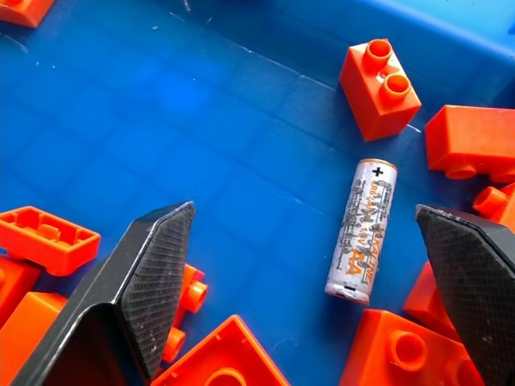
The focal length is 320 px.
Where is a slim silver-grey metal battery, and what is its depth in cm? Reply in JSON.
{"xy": [360, 230], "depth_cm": 11.4}
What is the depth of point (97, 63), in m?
0.163
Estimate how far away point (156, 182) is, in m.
0.140
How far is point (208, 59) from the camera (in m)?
0.161
